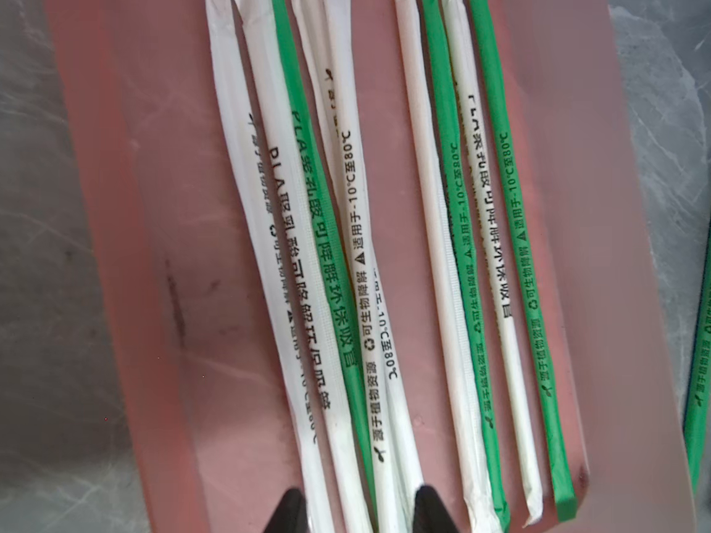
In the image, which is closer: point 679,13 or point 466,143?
point 466,143

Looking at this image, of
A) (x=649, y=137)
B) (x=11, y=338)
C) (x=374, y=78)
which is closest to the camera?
(x=11, y=338)

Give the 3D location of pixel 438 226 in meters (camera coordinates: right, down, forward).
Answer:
(0.034, -0.015, 0.170)

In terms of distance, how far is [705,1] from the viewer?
0.248 metres

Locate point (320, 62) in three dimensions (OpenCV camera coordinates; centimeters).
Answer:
(-1.3, -7.1, 15.7)

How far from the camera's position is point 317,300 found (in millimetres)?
150

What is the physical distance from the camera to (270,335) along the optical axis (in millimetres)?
149

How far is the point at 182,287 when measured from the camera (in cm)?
14.2

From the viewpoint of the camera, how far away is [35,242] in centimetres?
13.1

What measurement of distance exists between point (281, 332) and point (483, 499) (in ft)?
0.347

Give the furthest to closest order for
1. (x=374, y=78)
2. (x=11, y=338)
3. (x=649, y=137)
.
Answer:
(x=649, y=137) > (x=374, y=78) > (x=11, y=338)

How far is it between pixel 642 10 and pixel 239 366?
10.76 inches

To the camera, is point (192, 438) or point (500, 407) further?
point (500, 407)

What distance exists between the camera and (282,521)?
3.13 inches

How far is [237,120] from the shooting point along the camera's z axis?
14.6cm

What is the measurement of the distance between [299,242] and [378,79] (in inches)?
2.85

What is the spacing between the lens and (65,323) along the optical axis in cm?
13.2

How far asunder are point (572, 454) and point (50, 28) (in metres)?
0.259

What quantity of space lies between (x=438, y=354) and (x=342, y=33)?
12.3 centimetres

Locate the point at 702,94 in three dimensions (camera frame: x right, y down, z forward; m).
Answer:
(0.205, -0.095, 0.242)

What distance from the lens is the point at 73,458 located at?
0.429 ft

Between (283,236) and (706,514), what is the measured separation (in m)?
0.270

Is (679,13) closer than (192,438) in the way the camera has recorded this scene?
No
